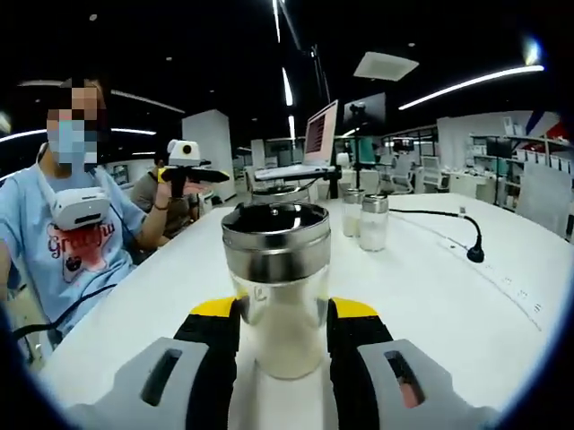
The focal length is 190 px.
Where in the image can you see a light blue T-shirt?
(62, 251)

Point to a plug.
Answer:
(476,255)

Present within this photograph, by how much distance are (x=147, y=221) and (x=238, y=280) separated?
546 millimetres

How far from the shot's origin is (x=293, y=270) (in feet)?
0.25

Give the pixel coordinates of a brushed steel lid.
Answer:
[277,262]

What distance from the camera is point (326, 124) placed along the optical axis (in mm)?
641

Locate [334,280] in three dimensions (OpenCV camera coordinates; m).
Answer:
(0.064, 0.086, 0.228)

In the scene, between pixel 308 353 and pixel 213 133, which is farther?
pixel 213 133

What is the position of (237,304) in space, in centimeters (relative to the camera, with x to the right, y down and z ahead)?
(-2.8, 5.3, 10.0)

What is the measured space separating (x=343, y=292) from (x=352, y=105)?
6.493 feet

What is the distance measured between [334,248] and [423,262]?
0.516 feet

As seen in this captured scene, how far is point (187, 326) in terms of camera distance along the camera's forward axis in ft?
0.22

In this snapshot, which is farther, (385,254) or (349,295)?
(385,254)

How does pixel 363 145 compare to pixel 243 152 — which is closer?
pixel 363 145

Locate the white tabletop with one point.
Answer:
(430, 296)

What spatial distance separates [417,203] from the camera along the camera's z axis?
0.57 metres

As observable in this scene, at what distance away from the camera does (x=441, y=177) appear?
8.137 feet

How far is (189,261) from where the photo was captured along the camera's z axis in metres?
0.30

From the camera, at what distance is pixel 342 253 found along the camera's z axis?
0.30 meters

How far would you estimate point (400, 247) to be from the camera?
28.5cm

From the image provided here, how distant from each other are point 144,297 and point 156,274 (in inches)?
2.62
